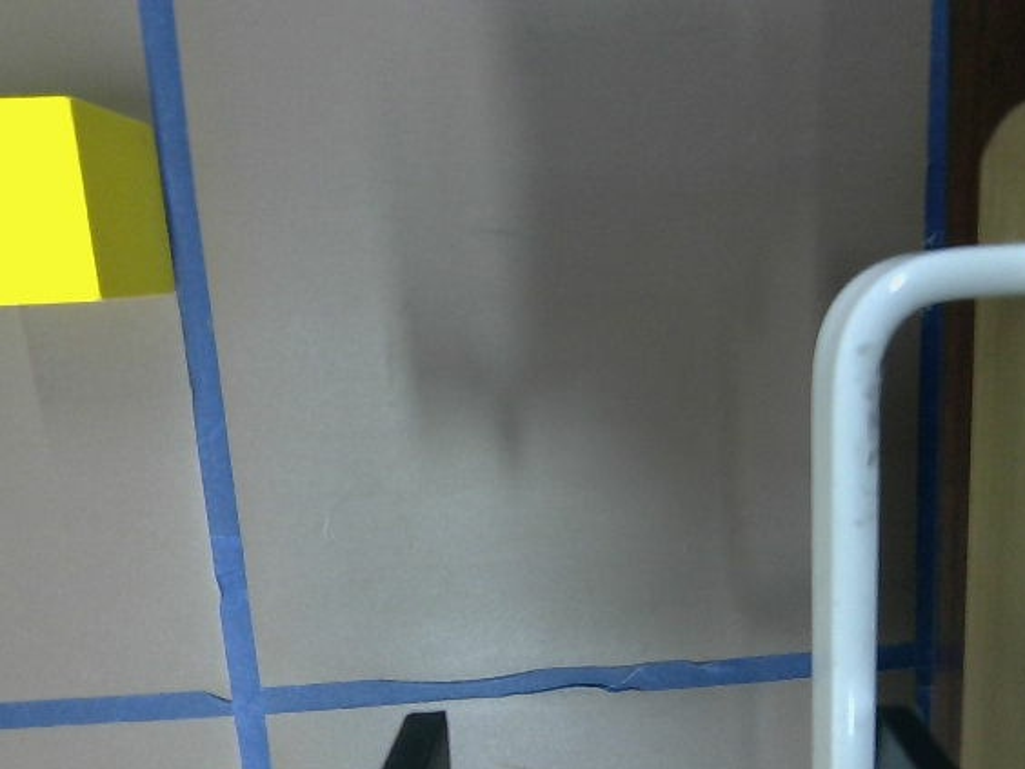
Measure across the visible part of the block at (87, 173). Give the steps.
Physical span ≈ 5.1 cm
Opposite edges: (87, 104), (87, 300)
Span in the image = 300 − 104 = 196 px
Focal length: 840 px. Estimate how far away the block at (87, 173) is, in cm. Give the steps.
Distance from the camera = focal length × physical span / span in the image = 840 × 5.1 / 196 = 21.9 cm
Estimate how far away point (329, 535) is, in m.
0.284
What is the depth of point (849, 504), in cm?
16.0
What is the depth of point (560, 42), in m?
0.259
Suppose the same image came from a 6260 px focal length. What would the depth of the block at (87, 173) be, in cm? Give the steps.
Distance from the camera = focal length × physical span / span in the image = 6260 × 5.1 / 196 = 162.9 cm
